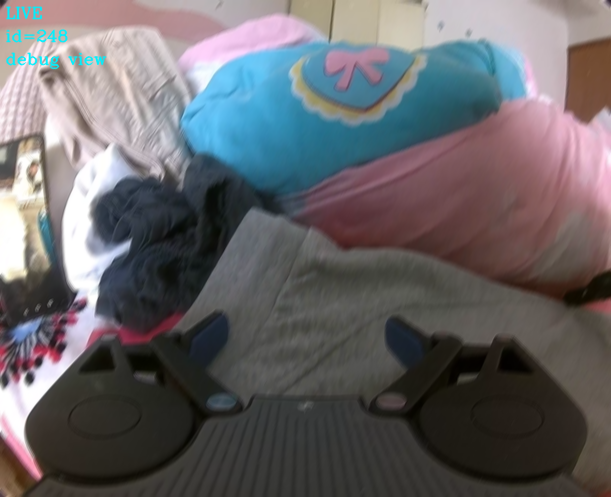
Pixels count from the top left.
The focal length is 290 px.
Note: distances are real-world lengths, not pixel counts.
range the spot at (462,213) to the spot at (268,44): 539 mm
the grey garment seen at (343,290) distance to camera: 194 mm
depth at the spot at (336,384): 142 mm
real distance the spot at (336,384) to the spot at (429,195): 174 mm
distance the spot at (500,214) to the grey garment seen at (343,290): 166 mm
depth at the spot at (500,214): 216 mm
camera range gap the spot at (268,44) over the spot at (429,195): 265 mm
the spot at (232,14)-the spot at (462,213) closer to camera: The spot at (462,213)
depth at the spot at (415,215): 242 mm
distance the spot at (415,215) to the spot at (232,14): 1553 mm
